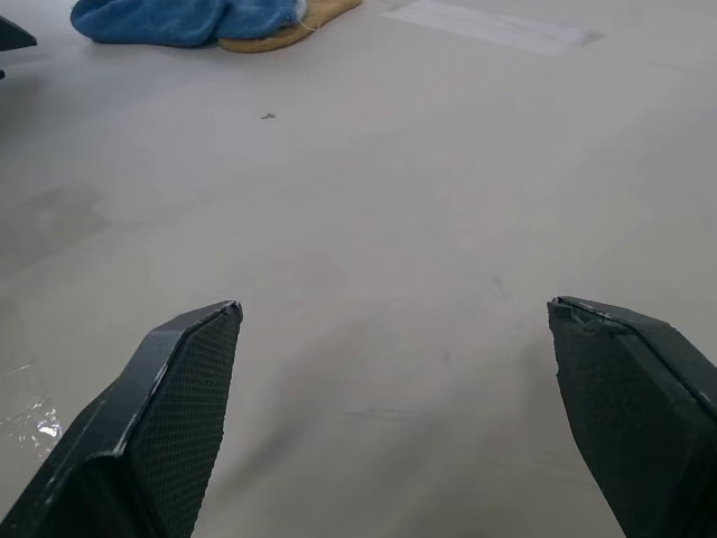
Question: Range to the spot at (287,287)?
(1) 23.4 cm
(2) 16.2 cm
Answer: (2) 16.2 cm

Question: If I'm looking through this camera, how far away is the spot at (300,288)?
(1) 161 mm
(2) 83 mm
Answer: (1) 161 mm

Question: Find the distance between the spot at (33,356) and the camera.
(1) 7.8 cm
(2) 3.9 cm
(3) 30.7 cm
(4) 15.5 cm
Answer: (4) 15.5 cm

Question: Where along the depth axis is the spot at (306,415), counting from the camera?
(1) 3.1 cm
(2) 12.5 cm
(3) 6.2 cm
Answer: (2) 12.5 cm

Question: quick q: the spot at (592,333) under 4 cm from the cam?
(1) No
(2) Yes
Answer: (1) No

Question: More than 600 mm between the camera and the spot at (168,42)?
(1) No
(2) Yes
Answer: (1) No

